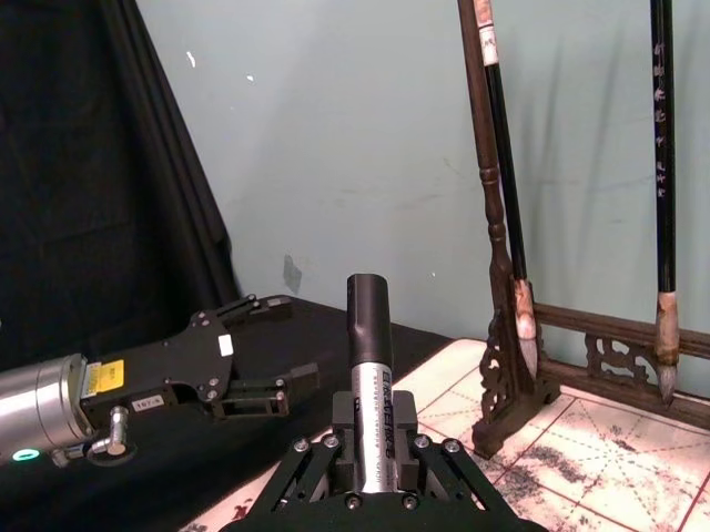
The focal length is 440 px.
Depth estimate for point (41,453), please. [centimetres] 27.5 centimetres
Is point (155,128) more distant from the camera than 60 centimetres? yes
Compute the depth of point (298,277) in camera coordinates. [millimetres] 786 millimetres
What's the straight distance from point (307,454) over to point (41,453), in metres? 0.236 metres
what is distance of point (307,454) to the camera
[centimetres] 13.8 centimetres
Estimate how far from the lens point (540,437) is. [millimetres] 336 millimetres
